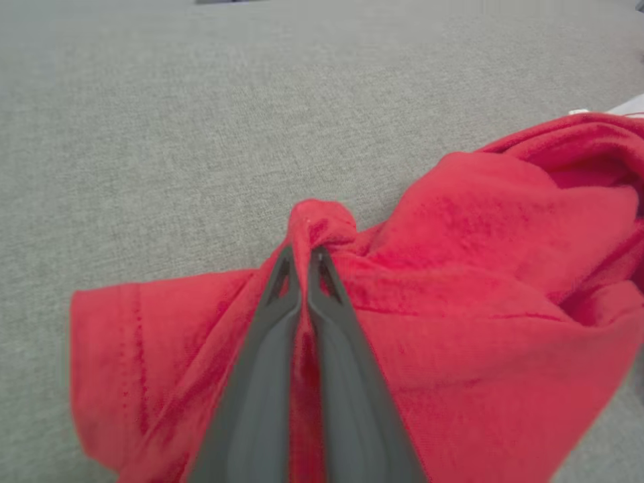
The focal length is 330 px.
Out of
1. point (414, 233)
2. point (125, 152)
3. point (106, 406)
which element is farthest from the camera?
point (125, 152)

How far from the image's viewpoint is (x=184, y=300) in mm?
109

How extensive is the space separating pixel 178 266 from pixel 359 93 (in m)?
0.15

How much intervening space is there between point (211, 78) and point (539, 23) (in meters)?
0.33

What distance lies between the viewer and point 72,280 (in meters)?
0.12

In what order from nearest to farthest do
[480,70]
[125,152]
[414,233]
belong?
[414,233] < [125,152] < [480,70]

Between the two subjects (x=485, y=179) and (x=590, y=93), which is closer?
(x=485, y=179)

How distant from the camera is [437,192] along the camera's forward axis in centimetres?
12.9

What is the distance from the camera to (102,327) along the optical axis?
0.10 m

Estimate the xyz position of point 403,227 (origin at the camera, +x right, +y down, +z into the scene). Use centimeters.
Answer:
(3.0, -0.5, 12.3)

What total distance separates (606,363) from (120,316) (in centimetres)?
16.2

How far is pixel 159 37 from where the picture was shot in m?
0.21

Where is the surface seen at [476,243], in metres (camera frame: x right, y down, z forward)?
(0.058, 0.001, 0.124)

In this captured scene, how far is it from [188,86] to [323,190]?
10.3cm

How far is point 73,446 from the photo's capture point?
10.0 centimetres

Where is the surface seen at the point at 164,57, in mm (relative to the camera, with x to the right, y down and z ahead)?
(-97, -114, 196)

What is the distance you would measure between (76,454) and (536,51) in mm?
383

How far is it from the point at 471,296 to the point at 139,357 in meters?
0.10

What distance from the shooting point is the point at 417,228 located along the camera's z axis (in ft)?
0.41

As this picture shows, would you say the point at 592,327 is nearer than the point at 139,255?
Yes

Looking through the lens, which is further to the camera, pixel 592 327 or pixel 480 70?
pixel 480 70

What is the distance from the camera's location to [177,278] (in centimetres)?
12.9

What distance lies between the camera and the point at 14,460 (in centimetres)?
9.6
